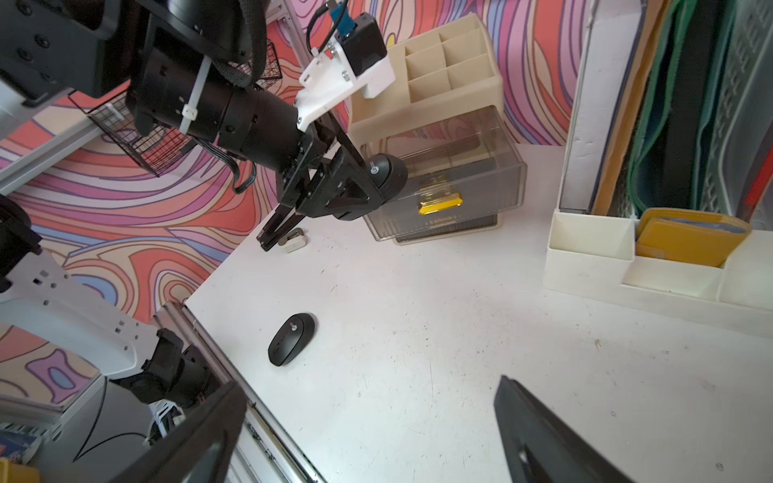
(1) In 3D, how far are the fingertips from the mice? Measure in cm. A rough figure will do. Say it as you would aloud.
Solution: forty-three centimetres
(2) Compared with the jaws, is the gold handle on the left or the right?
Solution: right
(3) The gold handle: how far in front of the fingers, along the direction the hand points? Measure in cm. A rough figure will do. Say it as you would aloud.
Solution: twenty-four centimetres
